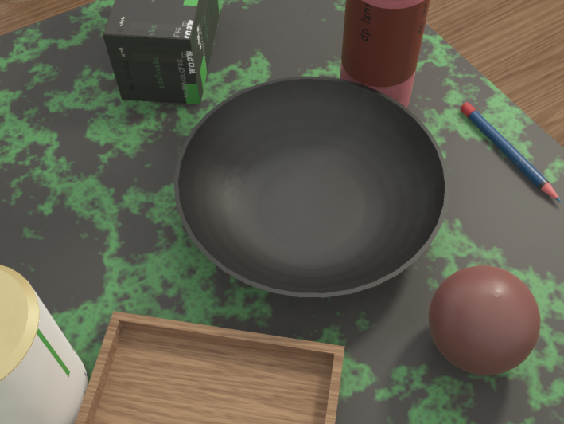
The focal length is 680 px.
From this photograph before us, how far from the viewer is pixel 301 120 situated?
0.54 m

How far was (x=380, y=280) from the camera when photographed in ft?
1.41

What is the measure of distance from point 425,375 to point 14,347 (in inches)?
9.73

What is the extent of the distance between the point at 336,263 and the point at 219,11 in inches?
11.23

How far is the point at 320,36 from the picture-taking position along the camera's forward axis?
61.5 cm

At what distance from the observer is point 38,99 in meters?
0.57

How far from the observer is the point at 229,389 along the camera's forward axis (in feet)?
1.41

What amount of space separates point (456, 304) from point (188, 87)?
0.923 feet

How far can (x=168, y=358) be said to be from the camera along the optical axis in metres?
0.44

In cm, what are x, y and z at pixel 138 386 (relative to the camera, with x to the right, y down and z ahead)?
(-9.0, 10.9, 43.2)

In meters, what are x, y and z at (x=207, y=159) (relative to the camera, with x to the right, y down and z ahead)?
(-0.055, -0.039, 0.507)

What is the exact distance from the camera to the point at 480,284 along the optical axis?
1.309 ft

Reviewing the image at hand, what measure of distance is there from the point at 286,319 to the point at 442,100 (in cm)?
23.8

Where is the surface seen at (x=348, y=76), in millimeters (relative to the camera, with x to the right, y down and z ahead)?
(52, -106, 533)

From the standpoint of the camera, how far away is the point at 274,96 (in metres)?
0.53

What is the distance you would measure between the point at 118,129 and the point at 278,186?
14.4cm

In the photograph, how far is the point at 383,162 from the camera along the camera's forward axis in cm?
51.9
